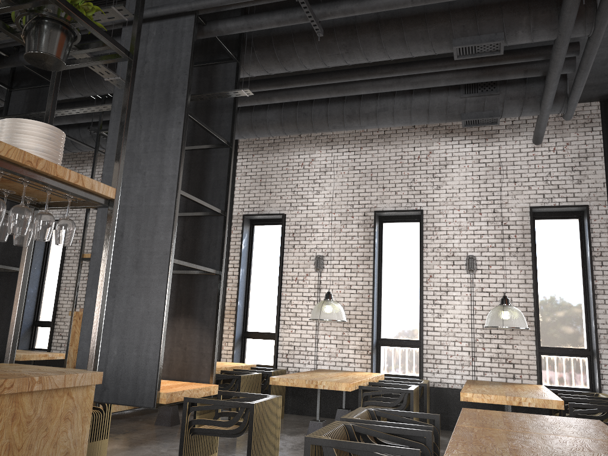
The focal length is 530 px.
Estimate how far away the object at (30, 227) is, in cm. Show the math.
Opposite edges: (34, 198), (19, 245)
Physical size ≈ 27.5 cm
Size in pixels = sqrt((34 - 19)^2 + (245 - 198)^2) = 49 px
Distance from the camera = focal length * physical size / size in pixels = 530 * 27.5 / 49 = 297.4 cm
